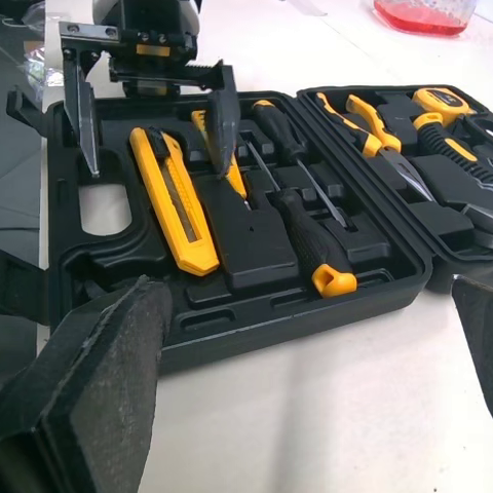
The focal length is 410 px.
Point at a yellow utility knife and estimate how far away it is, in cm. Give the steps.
Position in the image: (157, 153)
Edges: (153, 207), (195, 192)
Apparent size = √((195 − 153)² + (207 − 192)²) = 45 px
True size ≈ 2.7 cm
Depth = focal length × true size / apparent size = 410 × 2.7 / 45 = 24.6 cm
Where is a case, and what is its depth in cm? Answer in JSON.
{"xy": [406, 243], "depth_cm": 23.3}
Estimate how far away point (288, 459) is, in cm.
16.8
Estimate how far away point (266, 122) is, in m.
0.319
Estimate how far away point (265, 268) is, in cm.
21.3
